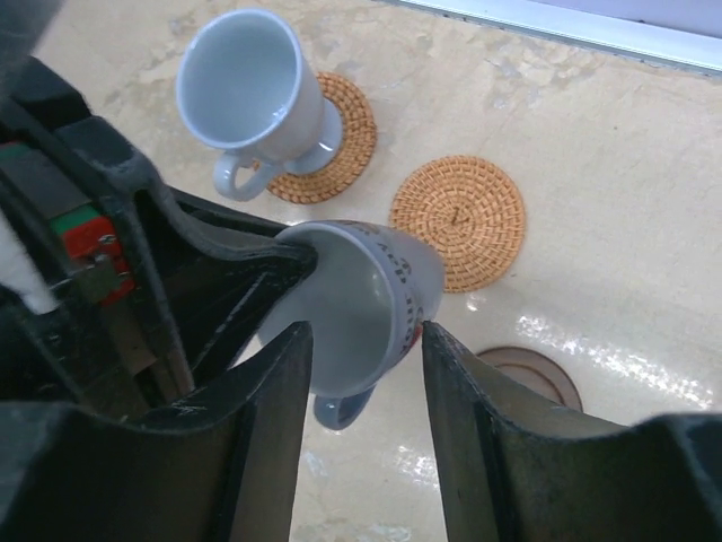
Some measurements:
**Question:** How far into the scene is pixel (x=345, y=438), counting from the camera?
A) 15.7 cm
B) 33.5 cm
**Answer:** B)

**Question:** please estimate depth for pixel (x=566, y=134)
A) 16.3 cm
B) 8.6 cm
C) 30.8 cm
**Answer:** C)

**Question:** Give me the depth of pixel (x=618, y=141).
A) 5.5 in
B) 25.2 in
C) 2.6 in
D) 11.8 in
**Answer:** D)

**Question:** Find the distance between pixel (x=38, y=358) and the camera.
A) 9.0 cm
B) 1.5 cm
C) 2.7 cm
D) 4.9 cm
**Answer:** A)

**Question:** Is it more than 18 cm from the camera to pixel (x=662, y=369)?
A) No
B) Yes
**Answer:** B)

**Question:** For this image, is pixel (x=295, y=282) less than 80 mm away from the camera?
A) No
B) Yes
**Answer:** A)

